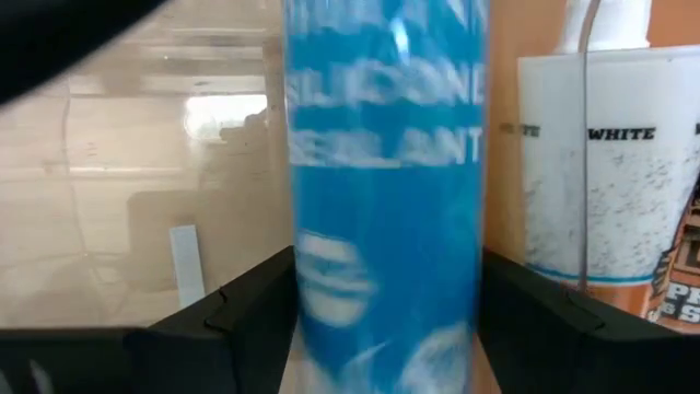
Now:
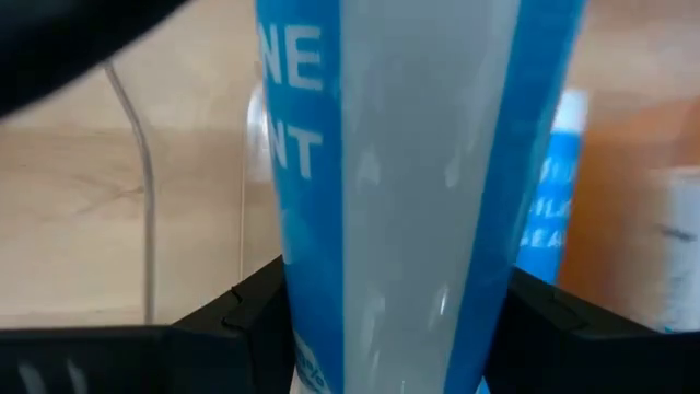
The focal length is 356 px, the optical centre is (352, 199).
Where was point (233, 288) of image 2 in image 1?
on the gripper
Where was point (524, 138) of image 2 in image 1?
moved
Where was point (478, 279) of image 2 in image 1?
on the gripper
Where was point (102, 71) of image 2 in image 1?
out of view
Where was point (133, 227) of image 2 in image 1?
out of view
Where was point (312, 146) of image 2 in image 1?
moved
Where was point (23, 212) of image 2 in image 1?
out of view
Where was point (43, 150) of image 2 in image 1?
out of view
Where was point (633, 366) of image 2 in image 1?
on the gripper
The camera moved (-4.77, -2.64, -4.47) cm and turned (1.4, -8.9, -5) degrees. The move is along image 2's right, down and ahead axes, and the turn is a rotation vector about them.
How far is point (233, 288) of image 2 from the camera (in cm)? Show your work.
Same point in image 1: it moves with the camera, so can't triangulate
Depth by eye ≈ 7.6 cm
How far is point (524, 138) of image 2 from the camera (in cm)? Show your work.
Same point in image 1: it moved, so can't triangulate
Depth by eye ≈ 5.8 cm
